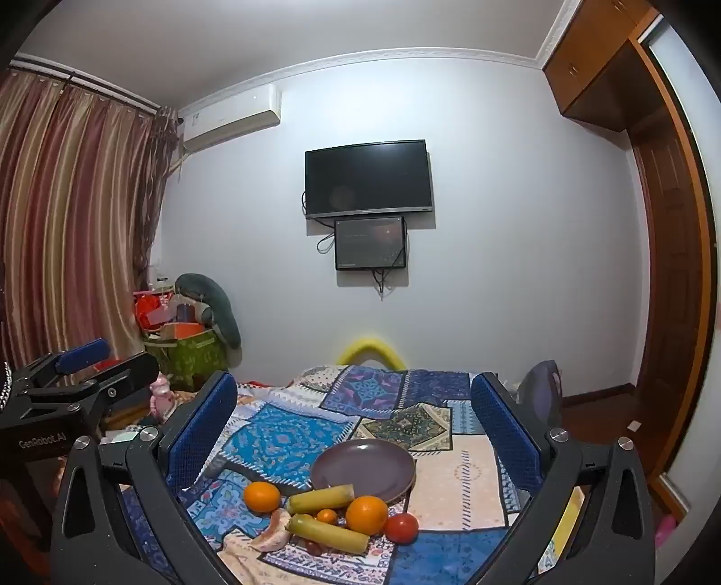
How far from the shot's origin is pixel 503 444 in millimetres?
82

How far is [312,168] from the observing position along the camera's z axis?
1529 millimetres

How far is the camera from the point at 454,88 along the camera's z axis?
134.5 centimetres

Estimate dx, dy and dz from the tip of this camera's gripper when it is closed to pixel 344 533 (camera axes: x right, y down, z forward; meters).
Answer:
(-0.011, 0.278, 0.144)

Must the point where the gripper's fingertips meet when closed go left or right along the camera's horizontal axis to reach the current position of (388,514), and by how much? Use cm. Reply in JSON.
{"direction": "right", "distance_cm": 5.7}

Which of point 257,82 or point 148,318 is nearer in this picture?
point 148,318

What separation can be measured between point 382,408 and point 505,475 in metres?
0.401

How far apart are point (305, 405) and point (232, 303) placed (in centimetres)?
129.8

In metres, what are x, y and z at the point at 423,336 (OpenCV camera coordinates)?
(0.412, 0.218, 1.564)

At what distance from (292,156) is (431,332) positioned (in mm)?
1401

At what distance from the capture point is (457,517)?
1.030ft

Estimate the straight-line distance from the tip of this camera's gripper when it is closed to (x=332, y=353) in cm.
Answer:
158.7

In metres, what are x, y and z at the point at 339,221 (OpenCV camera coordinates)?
(-0.067, -0.435, 1.522)

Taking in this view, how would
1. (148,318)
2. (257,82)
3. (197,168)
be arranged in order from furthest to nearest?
(197,168), (257,82), (148,318)

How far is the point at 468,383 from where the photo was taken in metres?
0.751

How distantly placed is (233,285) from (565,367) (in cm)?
230.2

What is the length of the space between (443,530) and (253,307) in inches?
66.65

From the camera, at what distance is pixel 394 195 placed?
1.450 m

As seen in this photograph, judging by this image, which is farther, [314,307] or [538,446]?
[314,307]

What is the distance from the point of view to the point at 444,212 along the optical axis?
4.810 feet

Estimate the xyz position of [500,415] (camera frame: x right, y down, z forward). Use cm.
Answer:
(5.6, 4.4, 8.7)

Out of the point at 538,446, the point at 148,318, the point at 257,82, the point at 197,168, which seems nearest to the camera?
the point at 538,446

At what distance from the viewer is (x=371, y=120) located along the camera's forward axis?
4.875ft

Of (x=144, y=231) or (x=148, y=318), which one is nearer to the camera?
(x=148, y=318)

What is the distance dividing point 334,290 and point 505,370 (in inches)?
45.70

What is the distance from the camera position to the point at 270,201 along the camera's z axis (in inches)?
65.93

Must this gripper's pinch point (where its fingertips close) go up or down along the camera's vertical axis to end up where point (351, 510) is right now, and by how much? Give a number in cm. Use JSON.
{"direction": "down", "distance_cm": 26.2}
